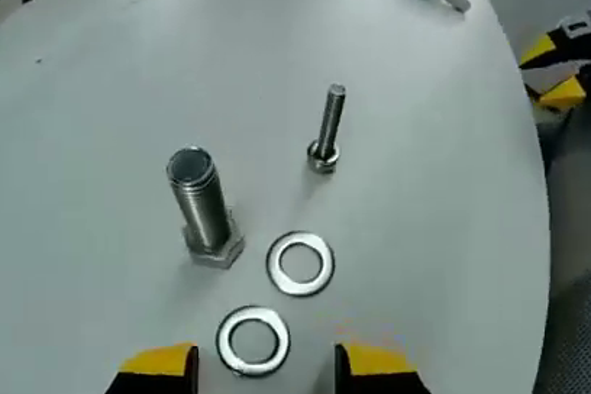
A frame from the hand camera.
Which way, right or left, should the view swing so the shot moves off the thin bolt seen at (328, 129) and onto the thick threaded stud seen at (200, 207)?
left
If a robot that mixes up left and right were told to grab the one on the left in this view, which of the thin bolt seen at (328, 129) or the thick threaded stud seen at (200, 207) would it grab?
the thin bolt
